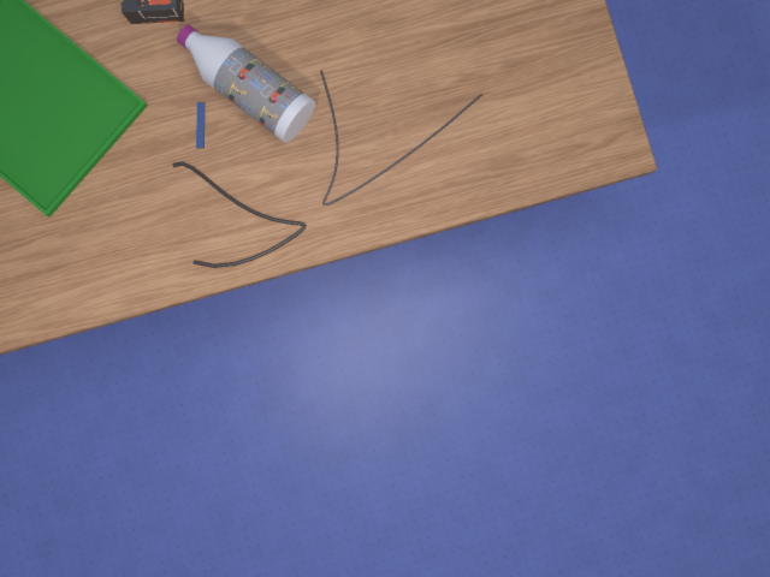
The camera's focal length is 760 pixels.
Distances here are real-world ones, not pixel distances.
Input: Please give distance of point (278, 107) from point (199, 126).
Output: 13.7 centimeters
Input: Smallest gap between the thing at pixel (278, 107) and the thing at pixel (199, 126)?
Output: 2.8 centimeters
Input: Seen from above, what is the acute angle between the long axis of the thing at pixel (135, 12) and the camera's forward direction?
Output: 88 deg
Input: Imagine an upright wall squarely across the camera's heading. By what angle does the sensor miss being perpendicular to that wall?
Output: 4 deg
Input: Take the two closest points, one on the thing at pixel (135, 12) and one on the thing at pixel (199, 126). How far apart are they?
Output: 12.0 centimeters
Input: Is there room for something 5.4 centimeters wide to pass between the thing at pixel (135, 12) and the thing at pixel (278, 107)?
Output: nope
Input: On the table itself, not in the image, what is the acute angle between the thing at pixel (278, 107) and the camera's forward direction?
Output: 51 deg
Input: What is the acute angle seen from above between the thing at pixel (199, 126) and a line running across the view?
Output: 90 deg
